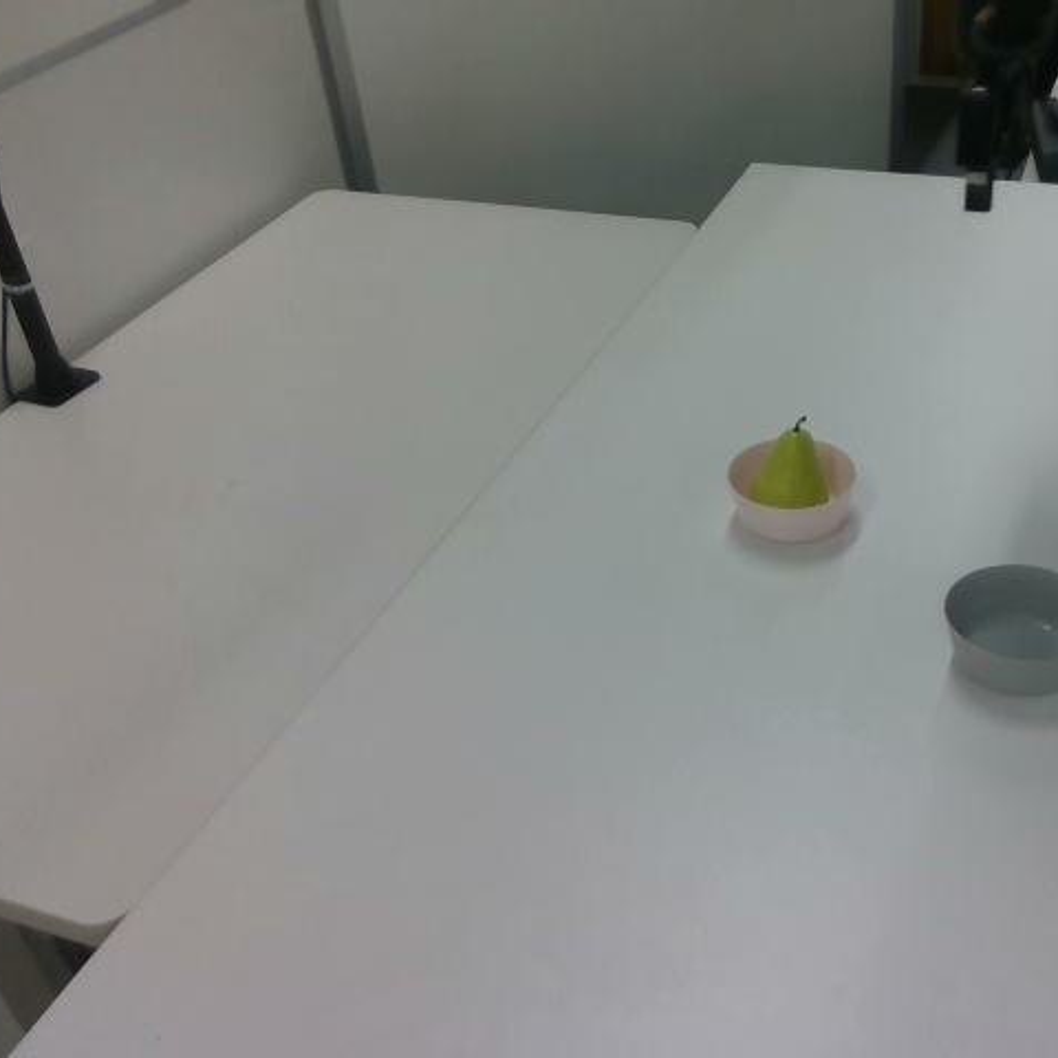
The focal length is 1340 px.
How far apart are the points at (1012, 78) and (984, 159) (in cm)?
8.3
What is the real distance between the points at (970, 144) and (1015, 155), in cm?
10.2
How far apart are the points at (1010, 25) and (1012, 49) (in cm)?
1.8
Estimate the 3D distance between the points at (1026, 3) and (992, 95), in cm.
6.9
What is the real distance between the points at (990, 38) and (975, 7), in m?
0.025
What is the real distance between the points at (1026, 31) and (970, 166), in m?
0.104
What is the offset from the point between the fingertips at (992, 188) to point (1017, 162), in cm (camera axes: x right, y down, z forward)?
2.6, -2.8, 2.3
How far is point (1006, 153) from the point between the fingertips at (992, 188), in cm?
4.5
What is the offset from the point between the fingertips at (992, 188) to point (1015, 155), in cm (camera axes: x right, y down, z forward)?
2.4, -3.3, 2.0
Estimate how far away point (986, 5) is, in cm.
100.3
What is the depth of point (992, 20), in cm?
100.5
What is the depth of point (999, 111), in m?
1.047
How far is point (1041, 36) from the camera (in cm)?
101.8
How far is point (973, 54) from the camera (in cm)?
102.7
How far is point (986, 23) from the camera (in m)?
1.008
